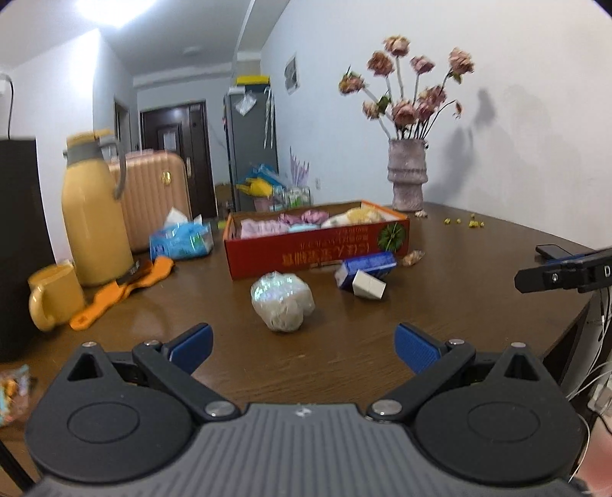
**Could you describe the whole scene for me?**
A robot or hand-held gripper with blue-tipped fingers faces a brown tabletop in a white-walled room. Various items are spread over the table, some of them gathered in a red box. A dark door and a tall grey cabinet stand in the background.

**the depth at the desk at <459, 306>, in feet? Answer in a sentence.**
It's about 1.1 feet away.

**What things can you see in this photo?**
I can see a vase of flowers, a red box, a yellow jug, a yellow mug, a pink suitcase, a crumpled plastic bag, a blue packet and a small white block, with gripper fingers in front.

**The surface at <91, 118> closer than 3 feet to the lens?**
No

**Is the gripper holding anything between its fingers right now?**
No, the gripper's fingers are open and empty.

